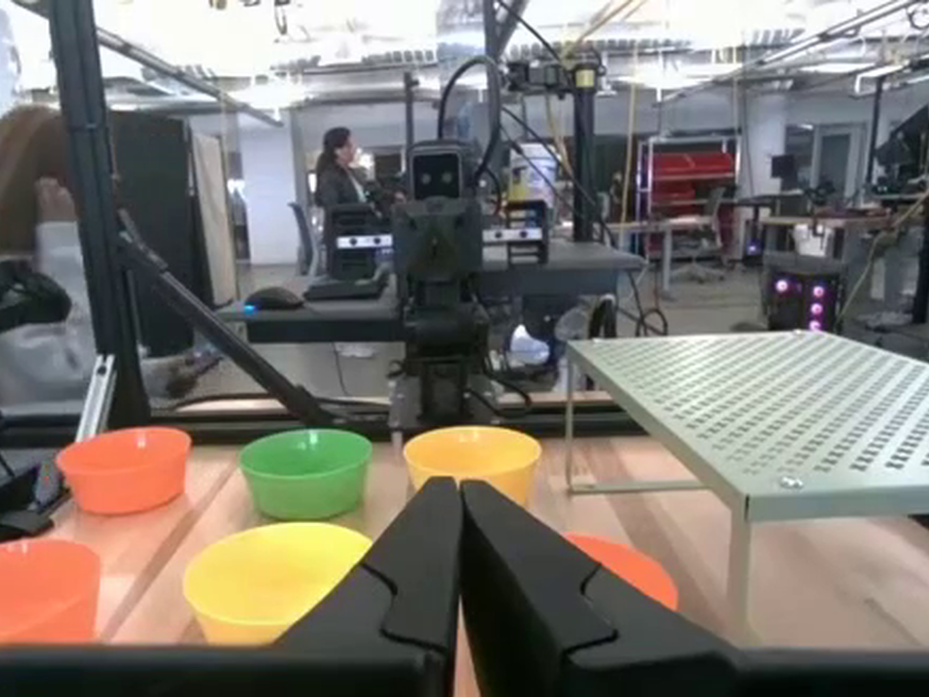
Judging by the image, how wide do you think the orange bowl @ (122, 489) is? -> Roughly 4.0 in.
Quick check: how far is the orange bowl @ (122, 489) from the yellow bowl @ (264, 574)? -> I get 8.4 in.
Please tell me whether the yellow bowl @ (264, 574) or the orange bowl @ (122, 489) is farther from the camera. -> The orange bowl, I'd say.
